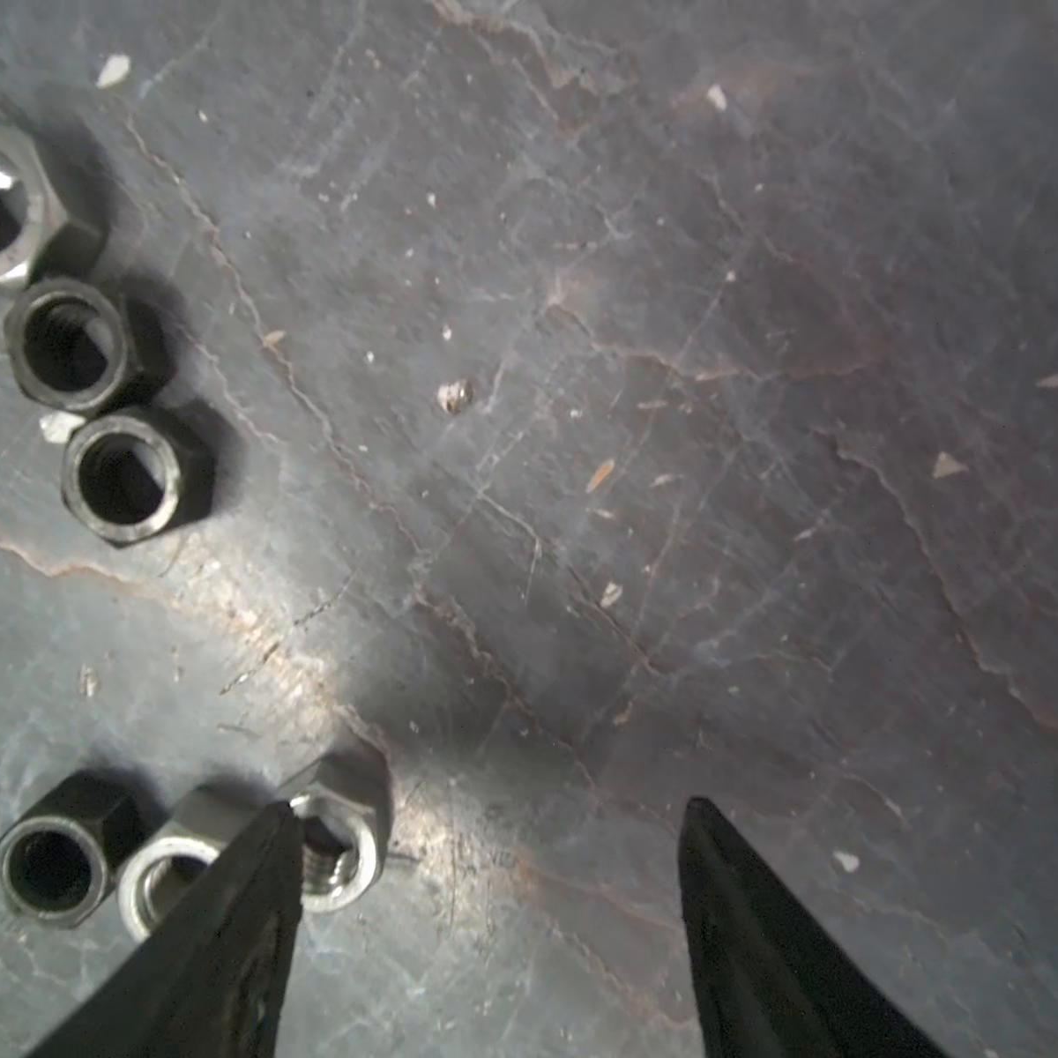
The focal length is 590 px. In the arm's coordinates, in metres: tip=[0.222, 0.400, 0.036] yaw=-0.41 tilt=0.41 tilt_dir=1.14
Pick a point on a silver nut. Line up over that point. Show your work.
Silver nut: pixel (341, 799)
Where the gripper would land: (481, 769)
Offset right in the image: about -0.026 m
Offset up in the image: about 0.000 m
Image right, in the arm's axes = (cos(yaw), sin(yaw)) = (cos(-0.41), sin(-0.41)) = (0.917, -0.399)
Image up, in the arm's axes = (-sin(yaw), cos(yaw)) = (0.399, 0.917)
Move = offset right * image right + offset up * image up = -0.026 * (0.917, -0.399) + 0.000 * (0.399, 0.917) = (-0.024, 0.010) m
Target = tip + move = (0.222, 0.400) + (-0.024, 0.010) = (0.198, 0.410) m
Length of the move = sqrt((-0.024)^2 + 0.010^2) = 0.026 m
Lined up to begin with (within 0.02 m)? 0.026 >= 0.02, so no
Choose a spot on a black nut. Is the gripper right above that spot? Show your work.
Black nut: pixel (88, 365)
Where the gripper would land: (481, 769)
Offset right in the image: about -0.072 m
Offset up in the image: about 0.073 m
Image right, in the arm's axes = (cos(yaw), sin(yaw)) = (cos(-0.41), sin(-0.41)) = (0.917, -0.399)
Image up, in the arm's axes = (-sin(yaw), cos(yaw)) = (0.399, 0.917)
Move = offset right * image right + offset up * image up = -0.072 * (0.917, -0.399) + 0.073 * (0.399, 0.917) = (-0.037, 0.096) m
Target = tip + move = (0.222, 0.400) + (-0.037, 0.096) = (0.185, 0.496) m
Length of the move = sqrt((-0.037)^2 + 0.096^2) = 0.103 m
Lined up (within 0.02 m)? 0.103 >= 0.02, so no
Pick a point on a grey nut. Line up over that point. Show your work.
Grey nut: pixel (1, 218)
Where the gripper would land: (481, 769)
Offset right in the image: about -0.086 m
Offset up in the image: about 0.098 m
Image right, in the arm's axes = (cos(yaw), sin(yaw)) = (cos(-0.41), sin(-0.41)) = (0.917, -0.399)
Image up, in the arm's axes = (-sin(yaw), cos(yaw)) = (0.399, 0.917)
Move = offset right * image right + offset up * image up = -0.086 * (0.917, -0.399) + 0.098 * (0.399, 0.917) = (-0.040, 0.124) m
Target = tip + move = (0.222, 0.400) + (-0.040, 0.124) = (0.182, 0.524) m
Length of the move = sqrt((-0.040)^2 + 0.124^2) = 0.130 m
Lined up to begin with (within 0.02 m)? 0.130 >= 0.02, so no
